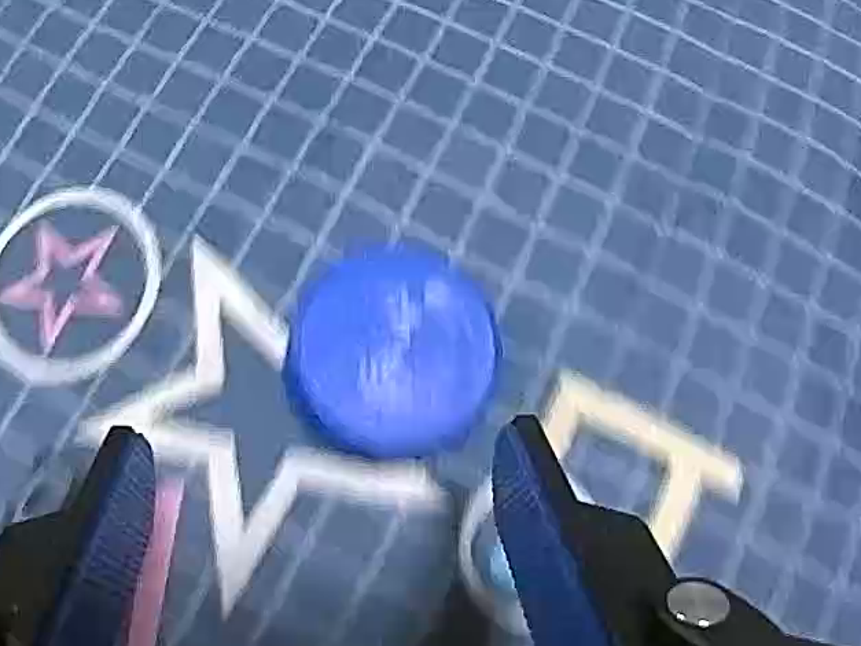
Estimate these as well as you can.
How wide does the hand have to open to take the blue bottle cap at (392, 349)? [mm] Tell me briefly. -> The breadth of the blue bottle cap at (392, 349) is about 34 mm.
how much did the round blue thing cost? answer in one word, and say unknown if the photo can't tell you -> unknown
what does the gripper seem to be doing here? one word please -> grasping
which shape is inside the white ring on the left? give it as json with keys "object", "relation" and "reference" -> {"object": "pink star", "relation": "in", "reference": "white ring"}
